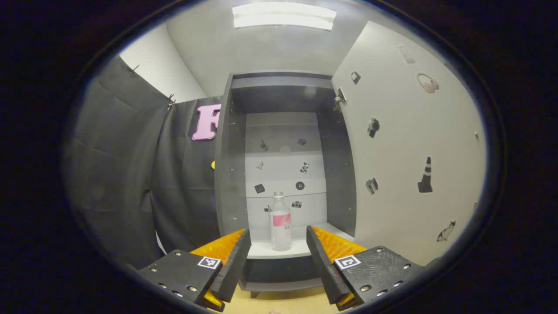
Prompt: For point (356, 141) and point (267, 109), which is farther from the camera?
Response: point (267, 109)

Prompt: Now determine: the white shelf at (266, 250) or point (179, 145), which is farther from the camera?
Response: point (179, 145)

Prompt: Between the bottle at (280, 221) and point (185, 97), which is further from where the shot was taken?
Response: point (185, 97)

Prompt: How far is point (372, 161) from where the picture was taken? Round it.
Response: about 11 inches

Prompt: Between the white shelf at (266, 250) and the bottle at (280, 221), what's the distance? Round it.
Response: about 5 inches

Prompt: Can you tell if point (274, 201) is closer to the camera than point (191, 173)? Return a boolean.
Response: true

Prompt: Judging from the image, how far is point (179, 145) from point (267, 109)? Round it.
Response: about 29 inches

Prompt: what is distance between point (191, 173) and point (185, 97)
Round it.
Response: about 71 inches

